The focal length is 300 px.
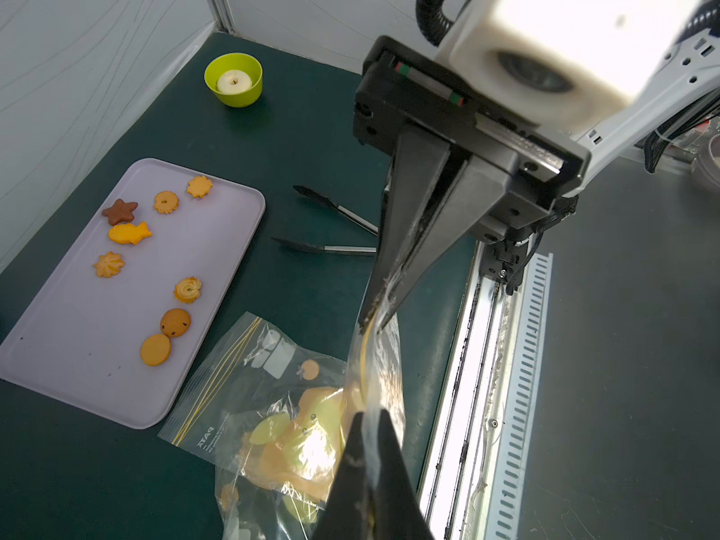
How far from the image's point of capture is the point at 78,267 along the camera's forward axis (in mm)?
509

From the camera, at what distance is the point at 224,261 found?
1.690ft

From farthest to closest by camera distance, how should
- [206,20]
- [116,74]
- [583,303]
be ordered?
[206,20] → [116,74] → [583,303]

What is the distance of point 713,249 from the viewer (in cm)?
53.0

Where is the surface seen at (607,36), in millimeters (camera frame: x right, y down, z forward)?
(42, -38, 49)

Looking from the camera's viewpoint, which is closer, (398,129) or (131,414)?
(398,129)

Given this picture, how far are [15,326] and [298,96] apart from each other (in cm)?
60.5

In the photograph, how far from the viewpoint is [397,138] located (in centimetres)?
13.9

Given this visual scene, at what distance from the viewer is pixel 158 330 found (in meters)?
0.476

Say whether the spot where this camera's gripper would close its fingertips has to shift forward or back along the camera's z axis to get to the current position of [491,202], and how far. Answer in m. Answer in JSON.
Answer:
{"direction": "forward", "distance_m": 0.024}

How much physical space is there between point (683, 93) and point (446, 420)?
0.448 meters

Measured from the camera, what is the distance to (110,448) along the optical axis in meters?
0.423

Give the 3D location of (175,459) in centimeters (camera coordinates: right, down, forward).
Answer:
(-24.5, 23.5, 41.9)

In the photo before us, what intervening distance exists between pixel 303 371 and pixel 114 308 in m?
0.312

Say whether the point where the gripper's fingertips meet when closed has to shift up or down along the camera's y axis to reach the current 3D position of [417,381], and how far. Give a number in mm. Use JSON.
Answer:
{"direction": "down", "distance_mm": 108}

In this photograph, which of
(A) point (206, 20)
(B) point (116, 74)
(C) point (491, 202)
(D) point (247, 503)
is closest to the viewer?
(C) point (491, 202)

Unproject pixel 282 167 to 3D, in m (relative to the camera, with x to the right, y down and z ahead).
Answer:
(-0.148, -0.187, 0.584)

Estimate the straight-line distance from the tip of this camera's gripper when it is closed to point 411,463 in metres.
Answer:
0.387

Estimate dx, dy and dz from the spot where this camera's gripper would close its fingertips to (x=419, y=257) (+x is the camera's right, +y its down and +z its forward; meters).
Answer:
(0.023, -0.053, 0.035)

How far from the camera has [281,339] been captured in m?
0.471

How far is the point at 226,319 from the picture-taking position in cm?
48.4

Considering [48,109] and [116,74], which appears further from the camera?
[116,74]

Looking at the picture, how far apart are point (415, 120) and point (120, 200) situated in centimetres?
60.4

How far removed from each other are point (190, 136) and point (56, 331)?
1.252 feet

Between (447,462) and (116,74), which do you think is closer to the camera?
(447,462)

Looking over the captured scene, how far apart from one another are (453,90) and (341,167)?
483 mm

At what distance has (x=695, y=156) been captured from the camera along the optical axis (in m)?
0.556
